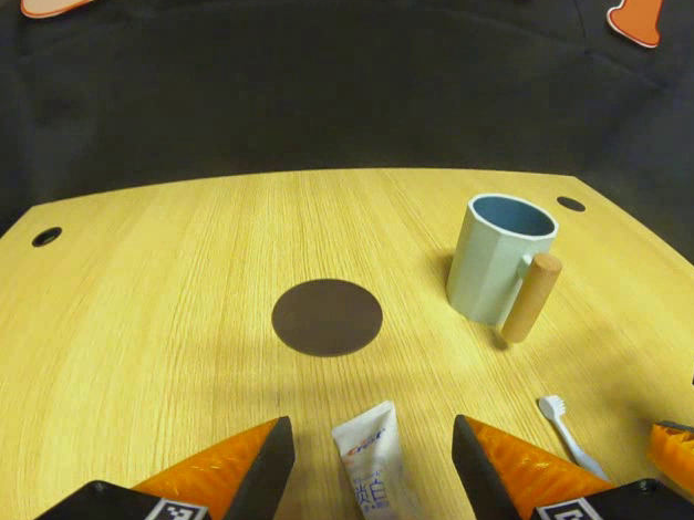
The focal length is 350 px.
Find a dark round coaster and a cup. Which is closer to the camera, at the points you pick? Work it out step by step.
Dark round coaster: pixel (328, 315), depth ≈ 30.9 cm
Cup: pixel (497, 255), depth ≈ 27.0 cm
Comparison: 27.0 < 30.9
Closer to the camera: cup
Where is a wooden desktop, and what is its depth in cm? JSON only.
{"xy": [130, 311], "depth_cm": 28.1}
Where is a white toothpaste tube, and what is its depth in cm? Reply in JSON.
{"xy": [394, 509], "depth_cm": 16.1}
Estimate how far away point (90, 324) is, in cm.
25.9
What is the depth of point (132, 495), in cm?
6.2
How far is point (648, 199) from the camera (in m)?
0.571
